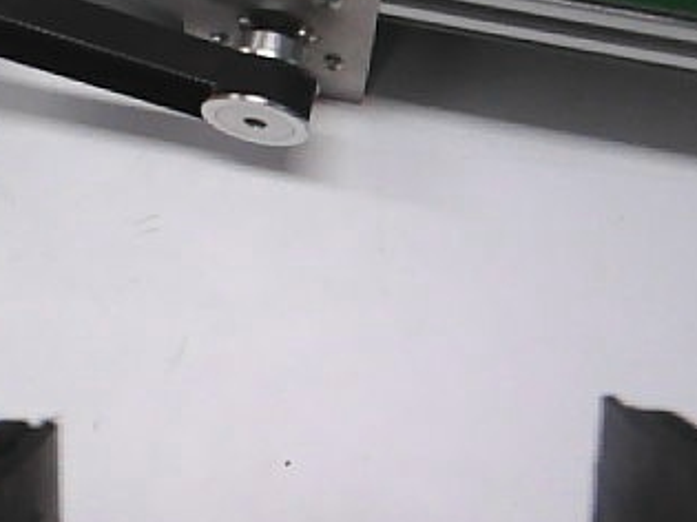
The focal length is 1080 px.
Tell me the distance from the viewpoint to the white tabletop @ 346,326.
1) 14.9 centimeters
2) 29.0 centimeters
2
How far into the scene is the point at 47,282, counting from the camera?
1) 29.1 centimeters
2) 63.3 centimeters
1
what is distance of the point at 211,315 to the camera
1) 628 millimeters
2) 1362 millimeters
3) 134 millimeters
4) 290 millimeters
4
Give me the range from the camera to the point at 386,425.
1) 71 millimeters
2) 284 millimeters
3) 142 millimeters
2
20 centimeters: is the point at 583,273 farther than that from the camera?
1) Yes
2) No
1
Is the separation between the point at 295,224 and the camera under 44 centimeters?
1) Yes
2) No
1
